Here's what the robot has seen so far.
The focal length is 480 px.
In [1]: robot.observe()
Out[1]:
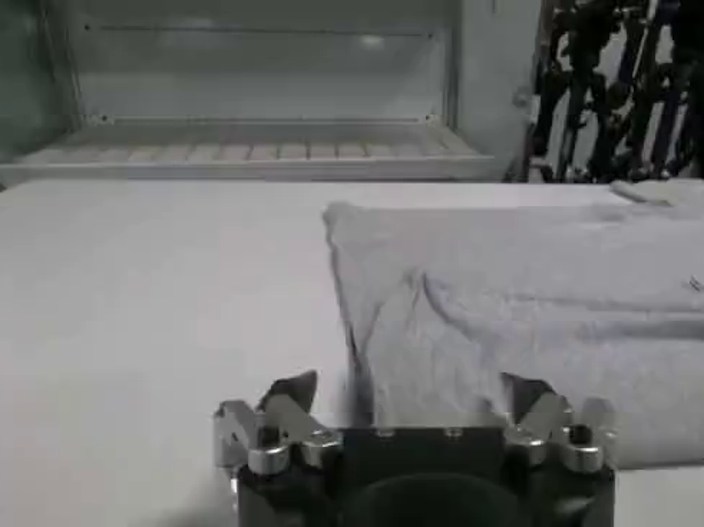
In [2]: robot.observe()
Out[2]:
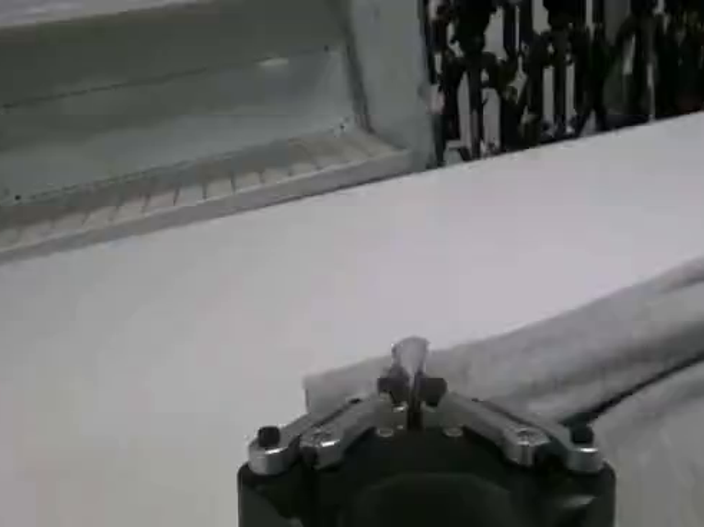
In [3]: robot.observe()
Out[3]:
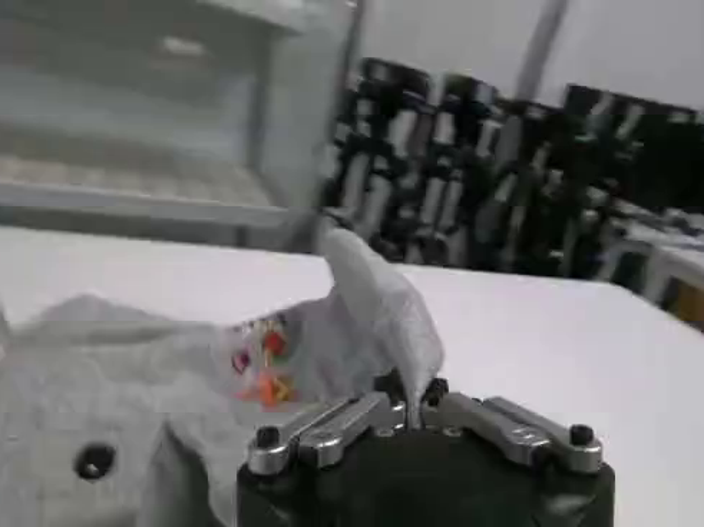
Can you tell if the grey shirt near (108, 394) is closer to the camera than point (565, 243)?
yes
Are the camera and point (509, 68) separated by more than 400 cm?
no
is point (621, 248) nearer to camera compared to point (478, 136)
no
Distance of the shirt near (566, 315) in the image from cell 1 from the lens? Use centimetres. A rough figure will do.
30 cm
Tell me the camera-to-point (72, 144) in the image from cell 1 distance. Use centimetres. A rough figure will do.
102 cm
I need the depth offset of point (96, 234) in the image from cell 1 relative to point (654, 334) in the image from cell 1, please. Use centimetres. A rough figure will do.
15 cm
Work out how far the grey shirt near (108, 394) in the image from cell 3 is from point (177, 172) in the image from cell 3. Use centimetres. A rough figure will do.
81 cm
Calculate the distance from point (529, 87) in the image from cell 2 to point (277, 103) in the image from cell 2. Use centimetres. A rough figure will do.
64 cm
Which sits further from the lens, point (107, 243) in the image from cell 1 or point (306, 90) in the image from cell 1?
point (306, 90) in the image from cell 1
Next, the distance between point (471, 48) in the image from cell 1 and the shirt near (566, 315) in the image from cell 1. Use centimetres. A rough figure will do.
92 cm
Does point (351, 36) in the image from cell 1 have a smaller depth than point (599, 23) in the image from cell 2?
yes
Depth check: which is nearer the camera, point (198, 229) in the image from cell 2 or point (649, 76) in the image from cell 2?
point (198, 229) in the image from cell 2
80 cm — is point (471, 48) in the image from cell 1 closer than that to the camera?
no
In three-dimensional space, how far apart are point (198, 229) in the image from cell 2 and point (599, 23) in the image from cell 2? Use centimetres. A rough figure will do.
138 cm
